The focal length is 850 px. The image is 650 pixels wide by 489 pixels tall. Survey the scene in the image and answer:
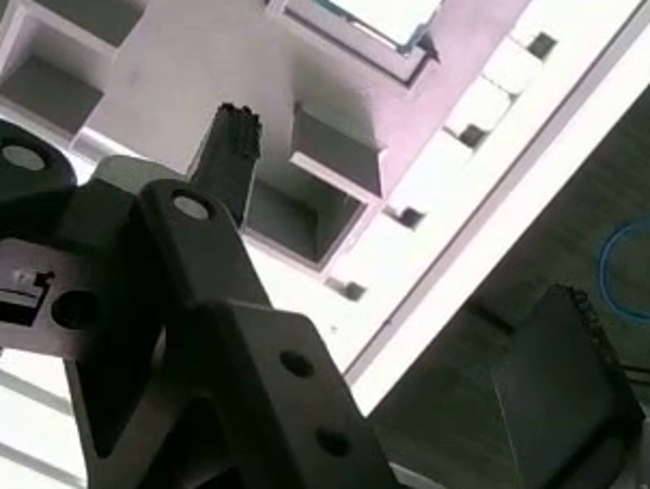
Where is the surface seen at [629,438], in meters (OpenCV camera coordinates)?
(0.046, 0.029, 0.125)

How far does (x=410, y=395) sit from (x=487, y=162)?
115.5 centimetres

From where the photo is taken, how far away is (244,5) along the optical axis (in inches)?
11.37

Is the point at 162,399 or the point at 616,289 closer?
the point at 162,399

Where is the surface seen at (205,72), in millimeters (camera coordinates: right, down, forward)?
(-41, -59, 300)

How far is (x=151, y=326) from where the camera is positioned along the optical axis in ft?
0.344

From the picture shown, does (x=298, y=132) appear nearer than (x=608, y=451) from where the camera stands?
No

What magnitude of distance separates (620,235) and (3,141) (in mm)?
1289

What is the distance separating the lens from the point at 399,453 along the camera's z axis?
1509 millimetres

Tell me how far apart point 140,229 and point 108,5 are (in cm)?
19.3

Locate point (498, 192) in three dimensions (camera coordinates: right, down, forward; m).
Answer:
(0.067, -0.020, 0.329)

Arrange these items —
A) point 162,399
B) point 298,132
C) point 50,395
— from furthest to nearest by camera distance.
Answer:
1. point 50,395
2. point 298,132
3. point 162,399

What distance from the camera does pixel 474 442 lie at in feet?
4.897

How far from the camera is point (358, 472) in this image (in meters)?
0.078

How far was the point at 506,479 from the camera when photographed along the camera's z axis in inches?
60.53

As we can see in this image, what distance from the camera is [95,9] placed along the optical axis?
0.276 m

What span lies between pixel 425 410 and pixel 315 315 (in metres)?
1.143

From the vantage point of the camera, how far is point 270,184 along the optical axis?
321 millimetres

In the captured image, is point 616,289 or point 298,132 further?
point 616,289

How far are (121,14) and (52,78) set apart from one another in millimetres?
33

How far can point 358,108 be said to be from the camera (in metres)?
0.306

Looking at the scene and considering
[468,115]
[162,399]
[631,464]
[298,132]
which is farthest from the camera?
[468,115]

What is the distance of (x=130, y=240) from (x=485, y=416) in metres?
1.418
